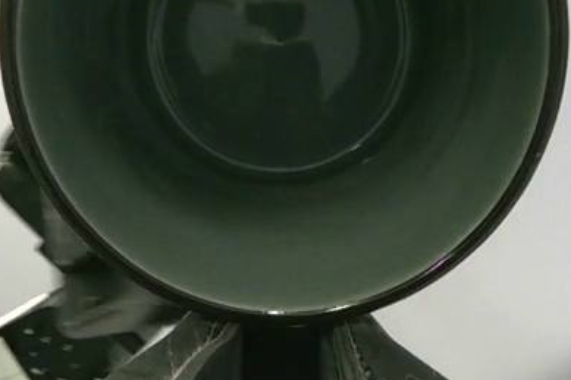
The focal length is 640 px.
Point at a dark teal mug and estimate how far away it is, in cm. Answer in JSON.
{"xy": [282, 31], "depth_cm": 13.6}
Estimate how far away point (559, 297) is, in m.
0.781
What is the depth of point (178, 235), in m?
0.121
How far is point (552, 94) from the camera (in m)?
0.101
